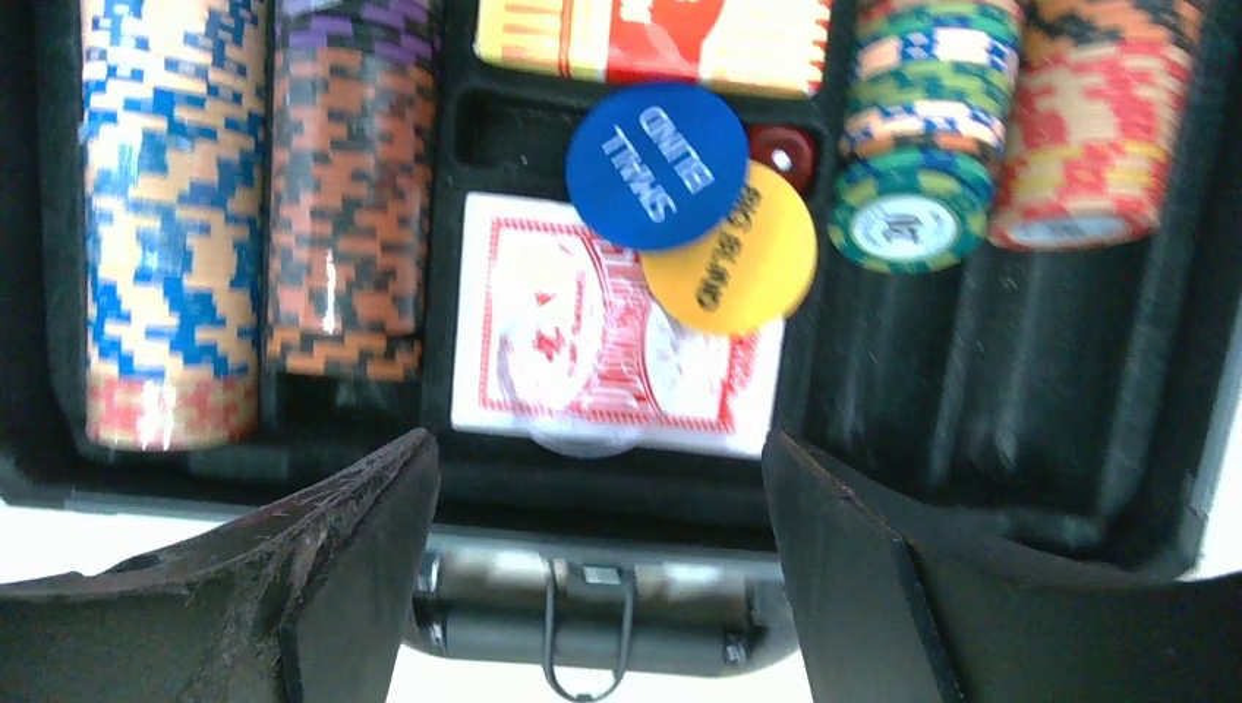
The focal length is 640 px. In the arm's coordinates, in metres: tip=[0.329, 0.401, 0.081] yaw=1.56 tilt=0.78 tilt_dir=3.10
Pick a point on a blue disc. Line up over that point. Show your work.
Blue disc: pixel (658, 161)
Spot straight below the gripper: (603, 418)
Offset right in the image ≈ 0.013 m
Offset up in the image ≈ 0.069 m
Image right, in the arm's axes = (cos(yaw), sin(yaw)) = (cos(1.56), sin(1.56)) = (0.011, 1.000)
Image up, in the arm's axes = (-sin(yaw), cos(yaw)) = (-1.000, 0.011)
Move = offset right · image right + offset up · image up = 0.013 · (0.011, 1.000) + 0.069 · (-1.000, 0.011) = (-0.069, 0.014) m
New position = tip + move = (0.329, 0.401) + (-0.069, 0.014) = (0.260, 0.415) m
Distance to move = √((-0.069)² + 0.014²) = 0.070 m
Lined up before moving (within 0.02 m)? 0.070 ≥ 0.02, so no
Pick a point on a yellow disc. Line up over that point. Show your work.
Yellow disc: pixel (731, 281)
Spot straight below the gripper: (603, 418)
Offset right in the image ≈ 0.035 m
Offset up in the image ≈ 0.038 m
Image right, in the arm's axes = (cos(yaw), sin(yaw)) = (cos(1.56), sin(1.56)) = (0.011, 1.000)
Image up, in the arm's axes = (-sin(yaw), cos(yaw)) = (-1.000, 0.011)
Move = offset right · image right + offset up · image up = 0.035 · (0.011, 1.000) + 0.038 · (-1.000, 0.011) = (-0.038, 0.035) m
New position = tip + move = (0.329, 0.401) + (-0.038, 0.035) = (0.291, 0.436) m
Distance to move = √((-0.038)² + 0.035²) = 0.052 m
Lined up before moving (within 0.02 m)? 0.052 ≥ 0.02, so no
